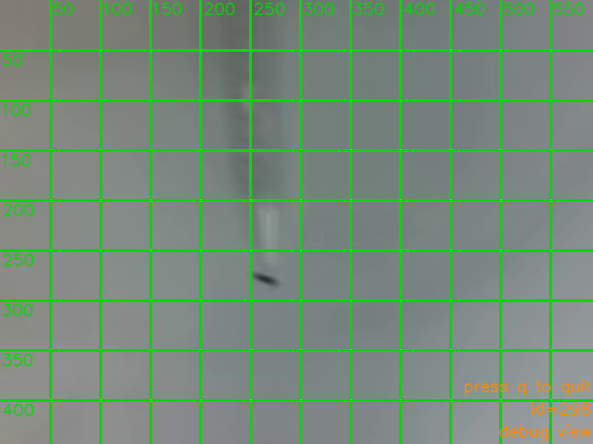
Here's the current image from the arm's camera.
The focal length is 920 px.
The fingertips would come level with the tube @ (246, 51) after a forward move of 16.6 cm.
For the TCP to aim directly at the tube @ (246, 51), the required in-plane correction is 1.5 cm left and 1.0 cm up.
